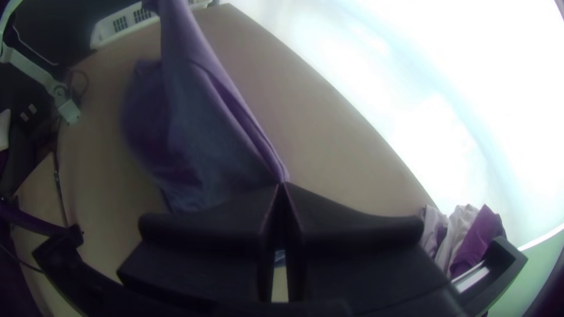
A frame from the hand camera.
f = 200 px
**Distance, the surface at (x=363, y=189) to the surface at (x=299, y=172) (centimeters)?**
approximately 14.4 centimeters

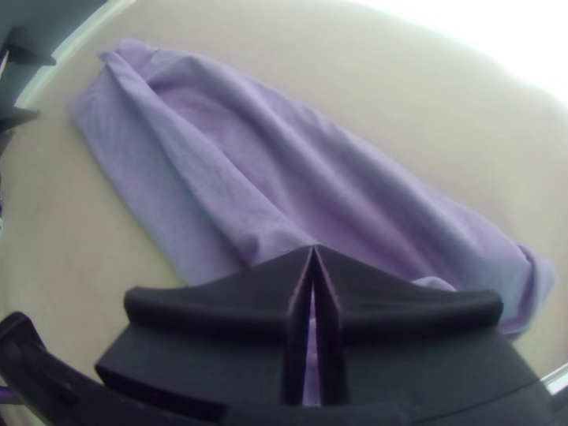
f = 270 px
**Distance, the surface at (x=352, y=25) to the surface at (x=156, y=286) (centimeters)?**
approximately 33.2 centimeters

